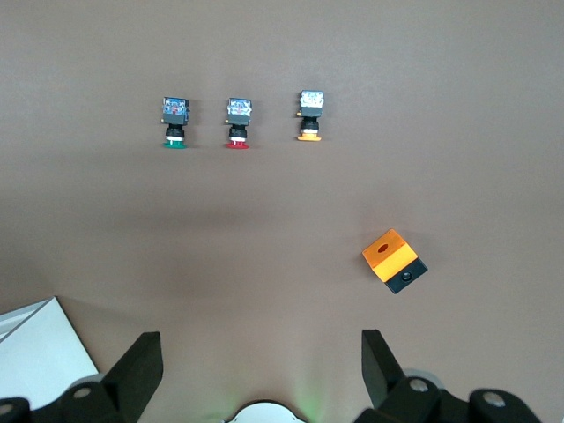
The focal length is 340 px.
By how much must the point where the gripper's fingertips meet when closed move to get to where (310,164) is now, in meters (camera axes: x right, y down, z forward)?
(0.056, -0.143, 0.423)

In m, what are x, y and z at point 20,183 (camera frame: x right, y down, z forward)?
(-0.455, -0.050, 0.583)

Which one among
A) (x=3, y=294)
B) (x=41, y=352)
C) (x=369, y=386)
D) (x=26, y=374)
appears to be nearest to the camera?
(x=369, y=386)

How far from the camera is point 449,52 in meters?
0.54

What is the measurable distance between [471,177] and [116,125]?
0.62 metres

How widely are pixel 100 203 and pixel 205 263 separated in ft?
0.70

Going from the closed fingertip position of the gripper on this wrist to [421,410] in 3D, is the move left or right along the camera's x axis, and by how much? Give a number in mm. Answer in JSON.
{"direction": "right", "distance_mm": 49}

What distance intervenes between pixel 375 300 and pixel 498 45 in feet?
1.59

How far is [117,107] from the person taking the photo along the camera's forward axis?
21.76 inches

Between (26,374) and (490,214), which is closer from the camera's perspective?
(26,374)

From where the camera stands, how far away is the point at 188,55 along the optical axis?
533 millimetres

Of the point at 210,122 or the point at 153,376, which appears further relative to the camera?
the point at 210,122

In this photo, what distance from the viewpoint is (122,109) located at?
554 millimetres

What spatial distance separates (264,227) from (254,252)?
2.05 inches

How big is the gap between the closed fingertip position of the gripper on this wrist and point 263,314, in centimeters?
52.5

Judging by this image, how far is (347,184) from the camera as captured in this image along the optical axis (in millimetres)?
599

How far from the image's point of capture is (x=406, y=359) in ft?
2.32

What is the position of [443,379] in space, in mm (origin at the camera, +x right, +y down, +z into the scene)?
(342, 357, 725)

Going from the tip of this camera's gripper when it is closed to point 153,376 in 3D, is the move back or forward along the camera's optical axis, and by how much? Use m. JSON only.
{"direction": "back", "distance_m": 0.022}

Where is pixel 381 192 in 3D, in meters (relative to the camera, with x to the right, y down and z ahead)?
(0.172, -0.036, 0.604)

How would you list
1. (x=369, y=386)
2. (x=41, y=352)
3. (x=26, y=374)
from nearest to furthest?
1. (x=369, y=386)
2. (x=26, y=374)
3. (x=41, y=352)

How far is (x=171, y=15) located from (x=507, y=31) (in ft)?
1.72

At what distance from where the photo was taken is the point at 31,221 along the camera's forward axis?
0.60 metres

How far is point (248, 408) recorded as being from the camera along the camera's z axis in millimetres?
719

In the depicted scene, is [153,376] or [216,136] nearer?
[153,376]

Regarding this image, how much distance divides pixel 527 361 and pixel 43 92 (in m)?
1.05

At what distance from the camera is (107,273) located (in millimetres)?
635
